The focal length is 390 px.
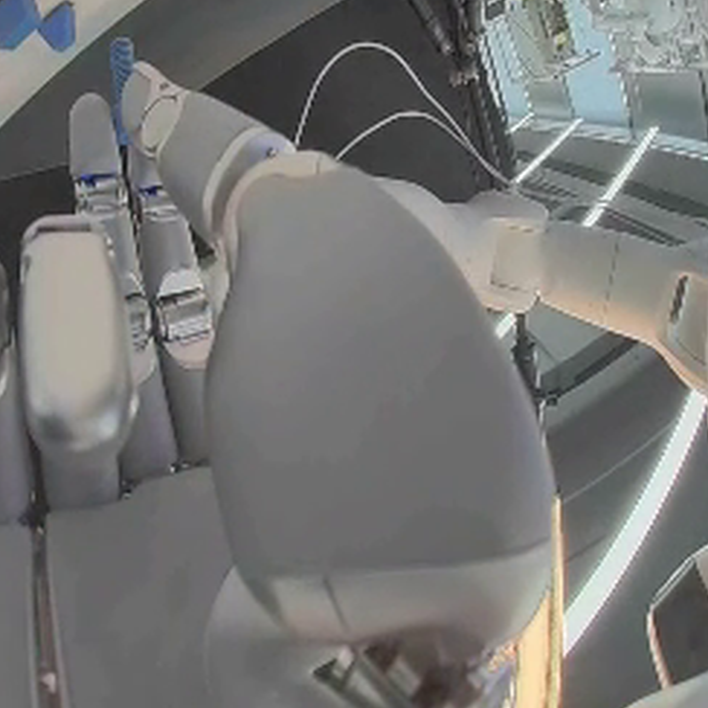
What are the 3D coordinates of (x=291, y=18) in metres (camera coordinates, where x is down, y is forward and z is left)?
(-0.393, 0.483, 0.076)

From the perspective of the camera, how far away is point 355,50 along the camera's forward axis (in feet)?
1.945

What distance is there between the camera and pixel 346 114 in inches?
24.70

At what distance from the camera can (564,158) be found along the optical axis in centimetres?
401.1

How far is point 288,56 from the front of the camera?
1.858ft

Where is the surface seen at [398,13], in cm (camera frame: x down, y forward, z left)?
(-46.9, 58.8, -10.6)

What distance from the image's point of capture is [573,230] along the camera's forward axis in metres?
0.434

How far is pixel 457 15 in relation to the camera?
1.981 feet

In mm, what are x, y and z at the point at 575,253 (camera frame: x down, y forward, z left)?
(-77, 426, -262)

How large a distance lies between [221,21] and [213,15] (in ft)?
0.117

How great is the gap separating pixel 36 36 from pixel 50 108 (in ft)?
0.507

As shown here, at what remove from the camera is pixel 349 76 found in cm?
60.5

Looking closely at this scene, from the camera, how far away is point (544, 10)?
2656mm

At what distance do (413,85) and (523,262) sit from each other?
364 mm

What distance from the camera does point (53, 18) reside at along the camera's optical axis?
0.125 meters
